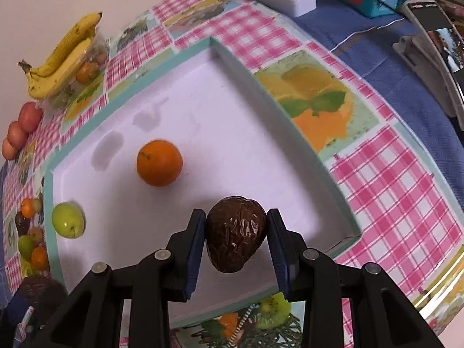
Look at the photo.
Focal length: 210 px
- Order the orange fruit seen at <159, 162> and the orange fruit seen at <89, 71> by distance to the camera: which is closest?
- The orange fruit seen at <159, 162> is nearer.
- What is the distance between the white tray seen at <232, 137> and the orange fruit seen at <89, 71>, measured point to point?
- 327 millimeters or so.
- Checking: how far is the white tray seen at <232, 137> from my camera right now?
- Its depth is about 179 millimeters.
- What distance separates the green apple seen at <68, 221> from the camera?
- 165 millimeters or so.
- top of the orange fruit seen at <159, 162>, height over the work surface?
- Its top is 33 millimeters up.
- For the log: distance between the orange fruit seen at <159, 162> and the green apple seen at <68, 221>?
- Approximately 132 millimeters.
